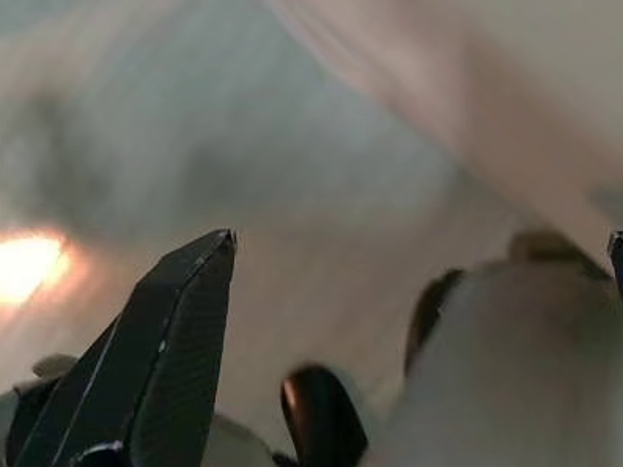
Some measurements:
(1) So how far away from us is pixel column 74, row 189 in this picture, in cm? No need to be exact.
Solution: 78 centimetres or so.
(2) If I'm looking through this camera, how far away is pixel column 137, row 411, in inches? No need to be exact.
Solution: 3 inches.
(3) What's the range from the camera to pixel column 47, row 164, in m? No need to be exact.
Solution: It's 0.81 metres away.
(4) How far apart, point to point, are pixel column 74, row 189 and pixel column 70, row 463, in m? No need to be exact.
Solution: Approximately 0.76 metres.
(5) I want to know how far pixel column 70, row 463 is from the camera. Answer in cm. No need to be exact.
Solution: 7 centimetres from the camera.
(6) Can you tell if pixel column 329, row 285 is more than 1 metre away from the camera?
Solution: no
